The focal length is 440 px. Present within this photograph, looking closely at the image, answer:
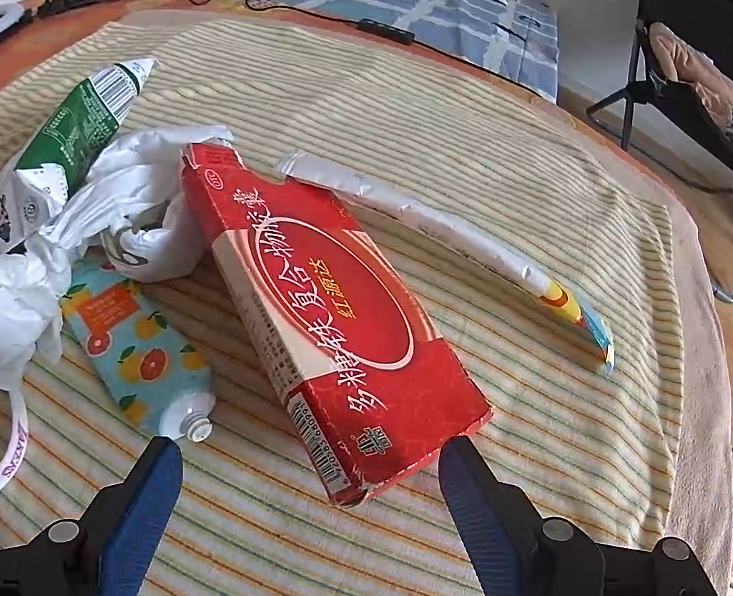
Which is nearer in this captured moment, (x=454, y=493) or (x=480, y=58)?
(x=454, y=493)

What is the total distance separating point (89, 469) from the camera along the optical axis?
131mm

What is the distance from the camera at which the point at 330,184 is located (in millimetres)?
185

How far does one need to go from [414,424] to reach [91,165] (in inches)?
6.64

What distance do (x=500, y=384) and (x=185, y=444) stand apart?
5.45 inches

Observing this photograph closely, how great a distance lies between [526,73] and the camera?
55.7 centimetres

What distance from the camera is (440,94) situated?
344 mm

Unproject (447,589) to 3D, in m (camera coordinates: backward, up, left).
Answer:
(-0.134, -0.105, -0.033)

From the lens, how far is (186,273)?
0.18 m

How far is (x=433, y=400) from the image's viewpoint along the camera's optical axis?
15.2 centimetres

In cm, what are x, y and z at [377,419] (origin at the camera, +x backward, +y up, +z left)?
(-13.2, -3.7, -0.4)

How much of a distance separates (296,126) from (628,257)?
9.84 inches

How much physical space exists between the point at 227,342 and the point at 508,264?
12.8cm

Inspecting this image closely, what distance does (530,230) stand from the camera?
26.1 cm

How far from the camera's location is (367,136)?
0.929 ft

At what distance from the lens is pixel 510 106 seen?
353 millimetres

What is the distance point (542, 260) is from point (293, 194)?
0.496ft

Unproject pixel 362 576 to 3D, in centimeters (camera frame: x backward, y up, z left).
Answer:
(-13.2, -9.7, -0.1)

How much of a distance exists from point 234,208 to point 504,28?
2.573 ft

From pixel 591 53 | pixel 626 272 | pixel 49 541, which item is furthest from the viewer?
pixel 591 53

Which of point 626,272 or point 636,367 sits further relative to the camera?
point 626,272

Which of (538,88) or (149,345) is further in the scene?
(538,88)

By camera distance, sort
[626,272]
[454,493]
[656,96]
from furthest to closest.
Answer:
[656,96]
[626,272]
[454,493]
